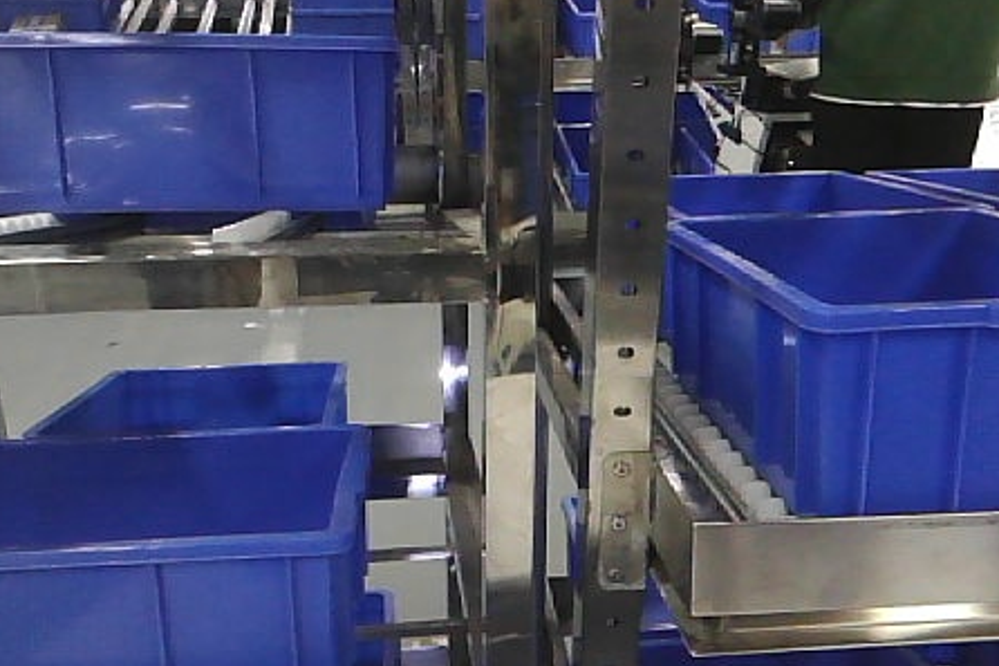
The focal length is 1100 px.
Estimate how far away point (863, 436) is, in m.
0.757
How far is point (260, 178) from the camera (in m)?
1.120
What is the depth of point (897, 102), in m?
2.677
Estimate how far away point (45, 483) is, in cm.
116.1
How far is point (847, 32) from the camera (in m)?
2.679
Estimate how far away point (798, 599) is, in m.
0.772
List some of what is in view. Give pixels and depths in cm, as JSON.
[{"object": "blue bin", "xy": [200, 398], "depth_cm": 157.1}, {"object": "blue bin upper left shelf", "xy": [106, 126], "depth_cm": 110.5}, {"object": "large blue bin right shelf", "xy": [917, 355], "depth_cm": 74.5}]
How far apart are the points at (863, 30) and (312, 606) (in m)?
2.357
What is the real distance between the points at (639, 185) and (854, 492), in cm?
26.1
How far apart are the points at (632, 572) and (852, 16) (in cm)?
219.9
